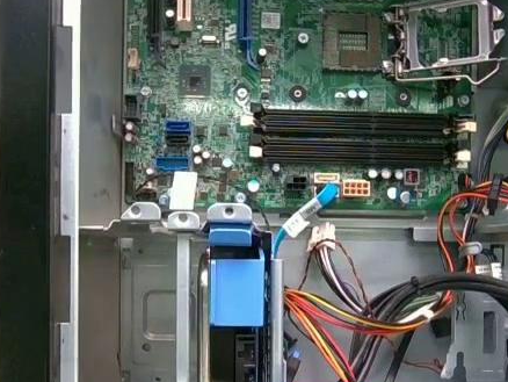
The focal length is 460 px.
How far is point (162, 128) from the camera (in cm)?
31.5
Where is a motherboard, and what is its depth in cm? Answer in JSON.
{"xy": [262, 86], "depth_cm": 31.8}
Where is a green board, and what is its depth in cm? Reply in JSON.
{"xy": [189, 69], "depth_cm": 31.5}
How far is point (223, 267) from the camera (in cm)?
18.0
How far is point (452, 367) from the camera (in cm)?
28.4
